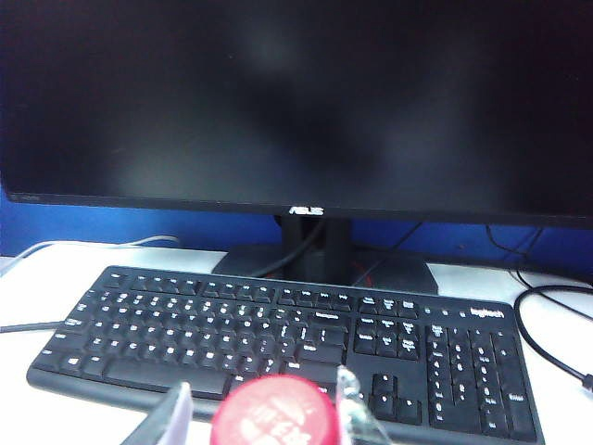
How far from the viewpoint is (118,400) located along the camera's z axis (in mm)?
365

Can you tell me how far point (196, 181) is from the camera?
380 mm

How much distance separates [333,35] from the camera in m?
0.296

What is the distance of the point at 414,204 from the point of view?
0.356 meters

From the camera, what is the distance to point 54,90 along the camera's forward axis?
1.171 feet

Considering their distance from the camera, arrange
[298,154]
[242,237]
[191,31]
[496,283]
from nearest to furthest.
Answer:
[191,31]
[298,154]
[496,283]
[242,237]

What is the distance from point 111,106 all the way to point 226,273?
0.765 ft

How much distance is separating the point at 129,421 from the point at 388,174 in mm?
299

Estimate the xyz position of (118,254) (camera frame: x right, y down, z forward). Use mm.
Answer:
(-253, 46, 582)

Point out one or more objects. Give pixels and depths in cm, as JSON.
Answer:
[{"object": "cap", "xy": [273, 413], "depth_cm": 10.8}]

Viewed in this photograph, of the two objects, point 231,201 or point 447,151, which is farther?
point 231,201

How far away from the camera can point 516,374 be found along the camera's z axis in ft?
1.156

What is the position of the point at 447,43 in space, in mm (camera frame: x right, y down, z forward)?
(99, -120, 286)

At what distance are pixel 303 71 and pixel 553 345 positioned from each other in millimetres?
349

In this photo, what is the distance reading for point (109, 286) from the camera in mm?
463

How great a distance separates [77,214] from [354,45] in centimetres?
48.3

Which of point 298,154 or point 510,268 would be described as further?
point 510,268

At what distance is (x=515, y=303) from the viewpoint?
451 millimetres
